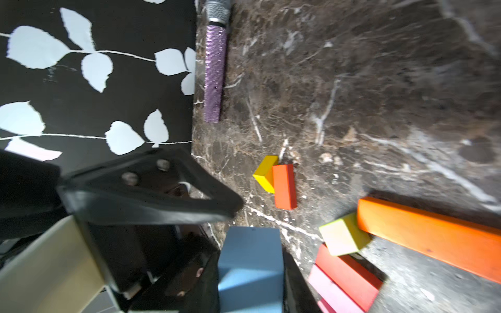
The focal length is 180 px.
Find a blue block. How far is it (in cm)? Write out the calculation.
Position in the image: (251, 258)
Opposite edges: (218, 269), (284, 269)
Apparent size = 284 − 218 = 66 px
Real size ≈ 3.0 cm
Distance = focal length × real size ÷ apparent size = 180 × 3.0 ÷ 66 = 8.2 cm
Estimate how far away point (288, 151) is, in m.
0.258
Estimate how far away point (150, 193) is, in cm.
9.1
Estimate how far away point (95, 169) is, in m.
0.108
